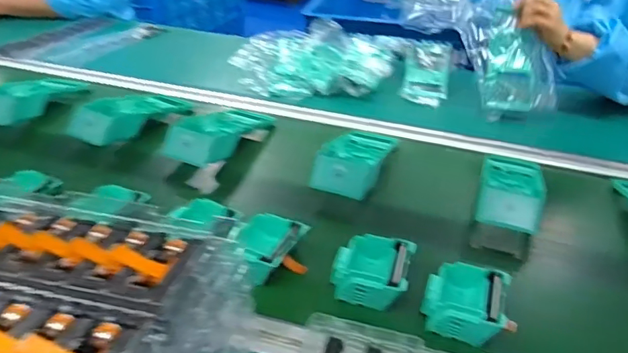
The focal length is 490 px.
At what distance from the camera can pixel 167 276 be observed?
383mm

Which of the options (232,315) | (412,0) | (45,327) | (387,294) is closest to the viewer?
(45,327)

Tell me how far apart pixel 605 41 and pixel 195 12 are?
190.8cm

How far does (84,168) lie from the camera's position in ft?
2.532

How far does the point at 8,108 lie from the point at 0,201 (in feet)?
1.471

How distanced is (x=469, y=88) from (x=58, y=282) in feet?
2.818

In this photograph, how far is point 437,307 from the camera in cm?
49.8

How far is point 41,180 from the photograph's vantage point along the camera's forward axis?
0.667 meters

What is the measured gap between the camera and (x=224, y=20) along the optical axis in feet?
8.256

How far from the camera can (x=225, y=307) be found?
0.419m

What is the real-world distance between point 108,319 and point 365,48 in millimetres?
817

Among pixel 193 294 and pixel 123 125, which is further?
pixel 123 125

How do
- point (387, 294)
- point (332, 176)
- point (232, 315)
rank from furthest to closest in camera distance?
point (332, 176), point (387, 294), point (232, 315)

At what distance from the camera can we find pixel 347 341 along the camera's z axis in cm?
42.4

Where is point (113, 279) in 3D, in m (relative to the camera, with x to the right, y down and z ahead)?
(-0.143, 0.073, 0.379)

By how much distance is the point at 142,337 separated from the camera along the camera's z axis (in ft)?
1.094

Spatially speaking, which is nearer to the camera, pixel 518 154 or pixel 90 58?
pixel 518 154

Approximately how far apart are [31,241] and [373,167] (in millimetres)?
417

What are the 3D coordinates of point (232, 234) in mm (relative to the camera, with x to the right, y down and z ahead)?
(-92, 66, 586)

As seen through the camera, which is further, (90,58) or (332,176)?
(90,58)

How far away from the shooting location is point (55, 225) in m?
0.431

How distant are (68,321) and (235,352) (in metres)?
0.141

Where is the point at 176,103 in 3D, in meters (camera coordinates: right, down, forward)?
(-0.241, -0.133, 0.905)
